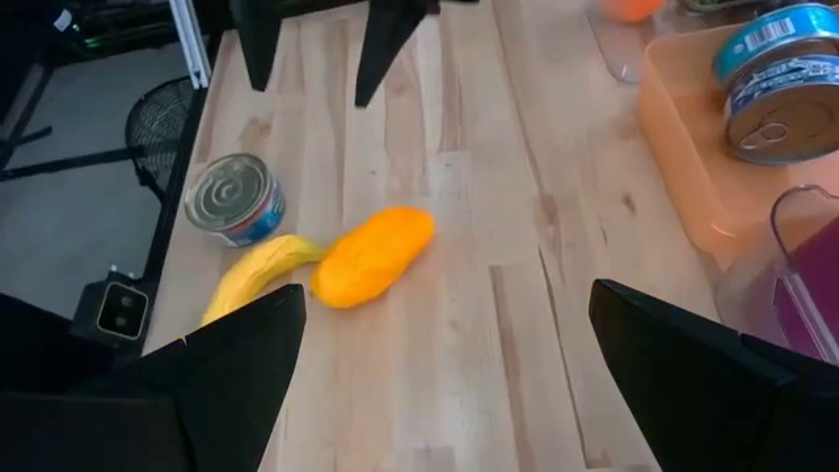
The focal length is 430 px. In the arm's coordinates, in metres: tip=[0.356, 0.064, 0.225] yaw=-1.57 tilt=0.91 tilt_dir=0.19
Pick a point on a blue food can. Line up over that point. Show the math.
Blue food can: pixel (793, 32)
Spot straight below the gripper: (506, 419)
Gap right in the image ≈ 0.244 m
Gap up in the image ≈ 0.256 m
Image right, in the arm's axes = (cos(yaw), sin(yaw)) = (cos(-1.57), sin(-1.57)) = (0.001, -1.000)
Image up, in the arm's axes = (-sin(yaw), cos(yaw)) = (1.000, 0.001)
Move = gap right × image right + gap up × image up = 0.244 × (0.001, -1.000) + 0.256 × (1.000, 0.001) = (0.256, -0.244) m
Goal = tip + move = (0.356, 0.064) + (0.256, -0.244) = (0.612, -0.180) m
Length of the move = √(0.256² + (-0.244)²) = 0.354 m
Lined up to begin with (within 0.02 m)? 0.354 ≥ 0.02, so no
